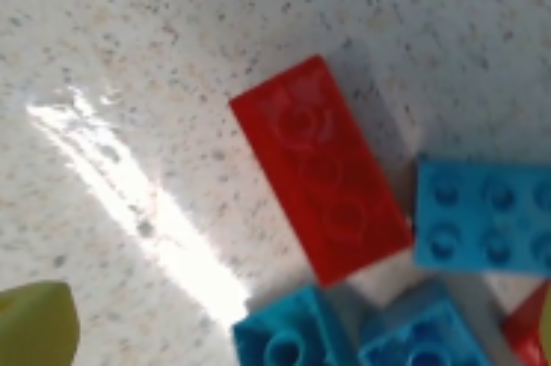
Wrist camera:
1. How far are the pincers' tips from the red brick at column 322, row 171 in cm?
About 6.9cm straight-line.
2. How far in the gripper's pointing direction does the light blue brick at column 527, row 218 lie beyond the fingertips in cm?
The light blue brick at column 527, row 218: 5.7cm.
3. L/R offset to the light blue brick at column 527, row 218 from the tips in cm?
Approximately 6.5cm to the right.
